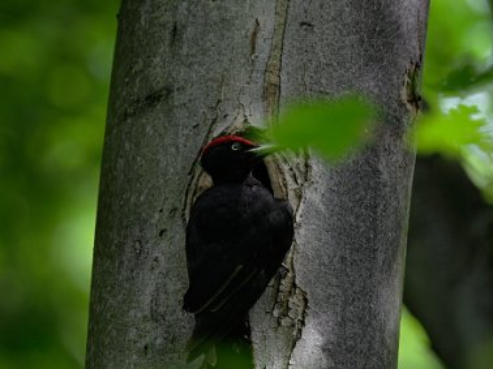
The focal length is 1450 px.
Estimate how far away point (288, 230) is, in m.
2.009
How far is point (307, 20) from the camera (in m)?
2.079
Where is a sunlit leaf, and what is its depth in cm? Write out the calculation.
Position in the image: (321, 127)
Opposite edges: (249, 136), (373, 120)
Apparent size = sqrt((373 - 249)^2 + (136 - 120)^2) = 125 px
Real size: about 11.6 cm
Depth = focal length * real size / apparent size = 1450 * 11.6 / 125 = 134.6 cm
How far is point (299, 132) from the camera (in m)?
1.344
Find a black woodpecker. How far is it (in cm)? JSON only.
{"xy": [232, 261], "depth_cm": 200.9}
